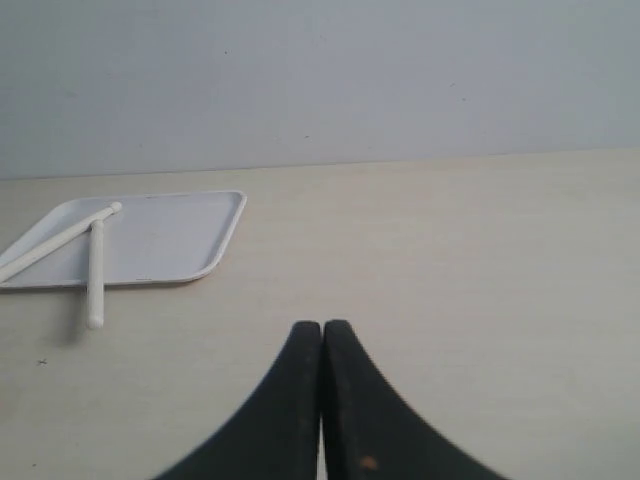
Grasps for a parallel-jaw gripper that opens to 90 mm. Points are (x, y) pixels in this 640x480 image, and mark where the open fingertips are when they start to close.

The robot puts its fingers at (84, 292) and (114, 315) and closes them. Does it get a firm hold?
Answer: No

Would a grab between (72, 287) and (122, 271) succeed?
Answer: Yes

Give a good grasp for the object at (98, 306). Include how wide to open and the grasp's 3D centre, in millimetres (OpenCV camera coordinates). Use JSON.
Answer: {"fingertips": [[79, 283], [114, 273]], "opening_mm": 34, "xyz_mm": [-228, 60, 512]}

